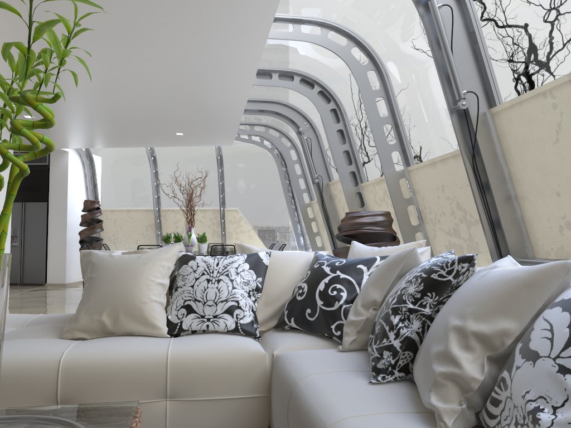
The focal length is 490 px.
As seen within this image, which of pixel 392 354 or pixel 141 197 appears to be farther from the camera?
pixel 141 197

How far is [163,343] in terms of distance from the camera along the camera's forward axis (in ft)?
7.80

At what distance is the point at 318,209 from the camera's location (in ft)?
30.6

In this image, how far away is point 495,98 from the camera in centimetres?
356

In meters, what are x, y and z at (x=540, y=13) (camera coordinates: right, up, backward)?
(1.53, 1.21, -2.98)

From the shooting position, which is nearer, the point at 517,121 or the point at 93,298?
the point at 93,298

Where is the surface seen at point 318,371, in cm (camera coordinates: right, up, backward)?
(13, -60, -188)

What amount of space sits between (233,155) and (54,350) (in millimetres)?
9247

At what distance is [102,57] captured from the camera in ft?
17.1

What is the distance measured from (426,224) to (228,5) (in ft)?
9.32

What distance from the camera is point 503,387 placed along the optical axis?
1153mm

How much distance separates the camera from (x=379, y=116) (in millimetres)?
5183

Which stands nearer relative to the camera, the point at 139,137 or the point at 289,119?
the point at 289,119

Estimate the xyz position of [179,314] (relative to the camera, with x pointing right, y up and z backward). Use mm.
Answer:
(-559, -527, -2604)

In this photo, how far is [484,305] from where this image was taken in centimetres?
135

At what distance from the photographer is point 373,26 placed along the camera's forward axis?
15.8ft

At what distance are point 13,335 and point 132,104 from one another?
4.96m

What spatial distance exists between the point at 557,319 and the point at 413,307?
69cm

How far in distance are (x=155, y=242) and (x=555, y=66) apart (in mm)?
10221

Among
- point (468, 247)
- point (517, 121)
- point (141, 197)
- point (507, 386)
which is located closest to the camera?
point (507, 386)

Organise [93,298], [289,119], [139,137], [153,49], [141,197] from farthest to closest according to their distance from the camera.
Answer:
[141,197] → [139,137] → [289,119] → [153,49] → [93,298]

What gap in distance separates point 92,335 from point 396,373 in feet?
5.36

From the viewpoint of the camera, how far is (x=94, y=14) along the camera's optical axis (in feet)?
13.9
